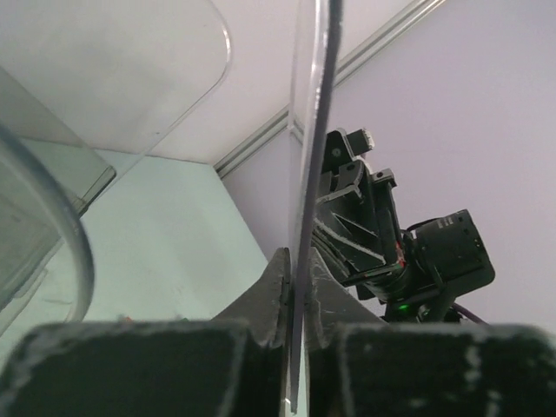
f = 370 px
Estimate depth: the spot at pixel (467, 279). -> Roughly 0.324 m
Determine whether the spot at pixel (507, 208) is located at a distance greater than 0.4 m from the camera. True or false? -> True
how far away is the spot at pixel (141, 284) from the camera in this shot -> Roughly 0.503 m
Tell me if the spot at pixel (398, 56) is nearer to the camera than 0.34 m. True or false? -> False
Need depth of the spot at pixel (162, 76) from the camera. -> Roughly 0.527 m
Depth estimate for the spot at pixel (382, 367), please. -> Roughly 0.031 m
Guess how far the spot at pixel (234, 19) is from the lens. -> Roughly 0.504 m
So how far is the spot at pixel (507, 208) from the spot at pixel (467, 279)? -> Roughly 0.415 m
